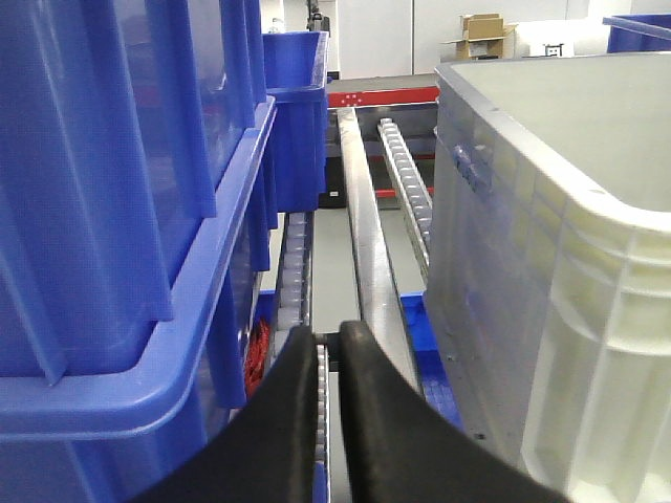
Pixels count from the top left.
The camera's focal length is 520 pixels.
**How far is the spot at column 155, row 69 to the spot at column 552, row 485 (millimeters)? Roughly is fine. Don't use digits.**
two hundred seventy-six millimetres

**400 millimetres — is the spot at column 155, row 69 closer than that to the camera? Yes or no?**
yes

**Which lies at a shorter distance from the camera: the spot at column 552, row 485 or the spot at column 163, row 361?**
the spot at column 163, row 361

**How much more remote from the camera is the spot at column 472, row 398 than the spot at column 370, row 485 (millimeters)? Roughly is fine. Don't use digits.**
three hundred six millimetres

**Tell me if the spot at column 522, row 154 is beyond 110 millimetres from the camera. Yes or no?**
yes

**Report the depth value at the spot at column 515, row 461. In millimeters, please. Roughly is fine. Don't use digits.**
two hundred eighty-nine millimetres

